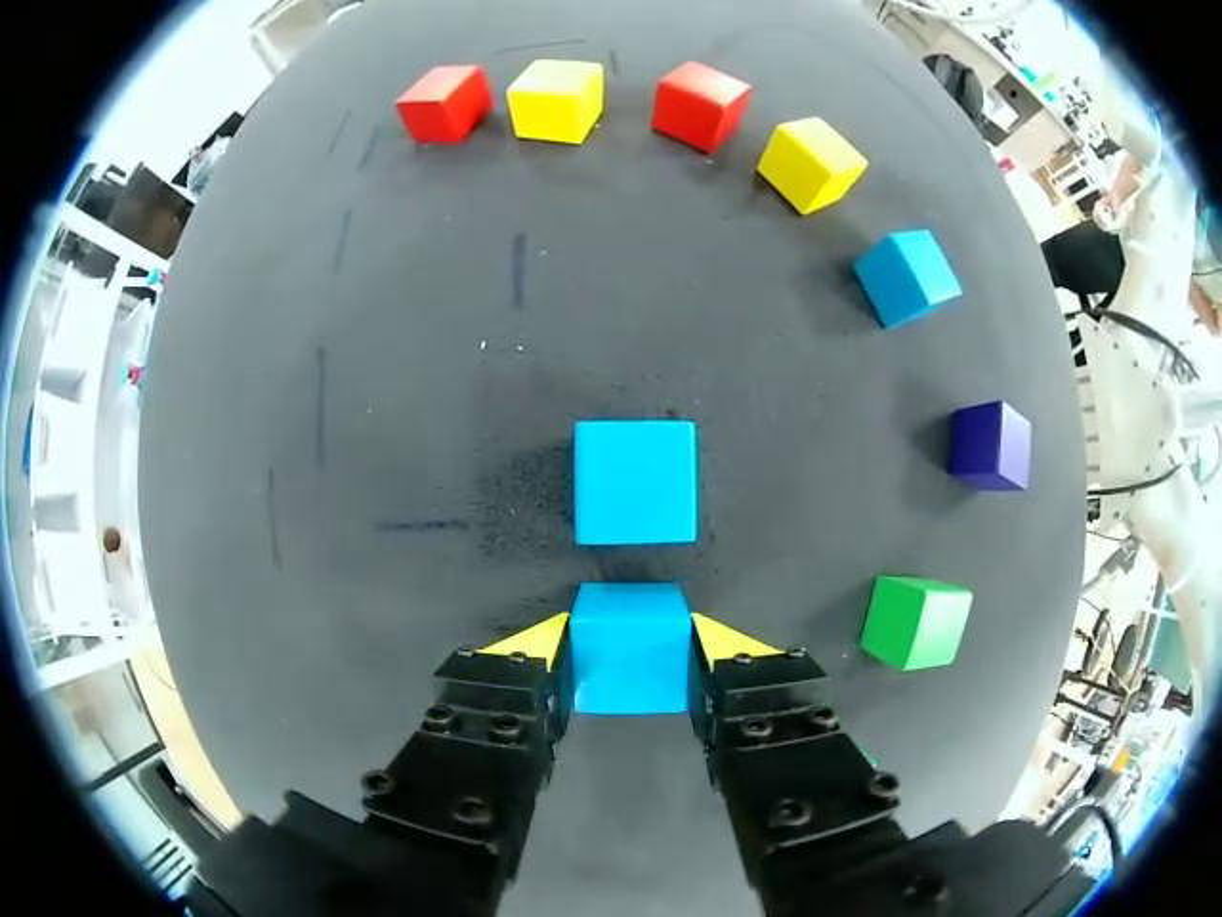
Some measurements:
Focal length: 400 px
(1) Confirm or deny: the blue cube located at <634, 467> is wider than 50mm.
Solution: no
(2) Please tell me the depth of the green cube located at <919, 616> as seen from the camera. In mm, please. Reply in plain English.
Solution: Roughly 103mm from the viewpoint.
